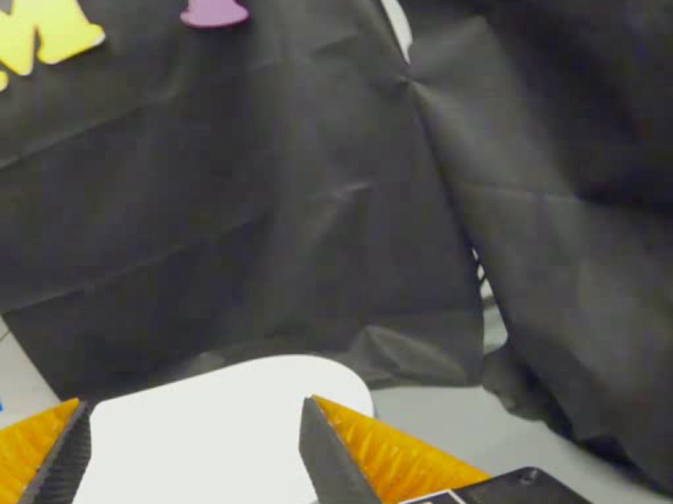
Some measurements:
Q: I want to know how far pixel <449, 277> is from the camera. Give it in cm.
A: 112.8 cm
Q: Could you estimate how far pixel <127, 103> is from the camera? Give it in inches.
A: 33.6 in
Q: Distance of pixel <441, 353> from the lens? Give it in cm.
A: 113.6 cm
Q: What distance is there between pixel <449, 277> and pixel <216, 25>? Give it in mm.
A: 933 mm
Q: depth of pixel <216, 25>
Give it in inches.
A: 33.1 in
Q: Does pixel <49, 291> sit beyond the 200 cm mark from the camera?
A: Nope
